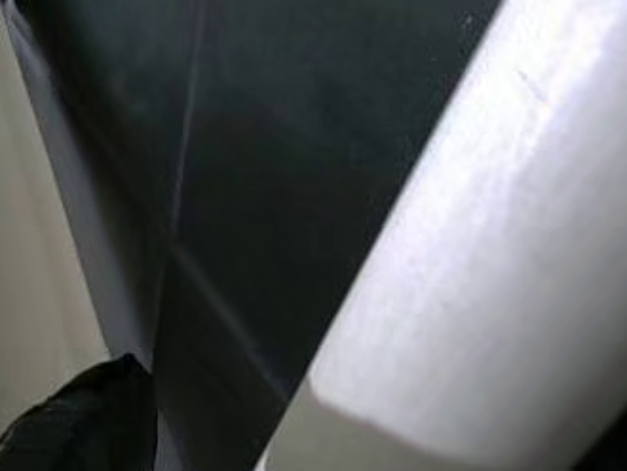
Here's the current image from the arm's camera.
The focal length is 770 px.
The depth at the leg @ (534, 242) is 0.07 m.
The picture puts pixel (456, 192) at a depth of 0.07 m.
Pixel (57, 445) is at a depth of 0.08 m.
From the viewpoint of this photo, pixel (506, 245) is 0.07 m away.
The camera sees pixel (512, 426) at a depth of 0.07 m.
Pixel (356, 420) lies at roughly 0.08 m from the camera.
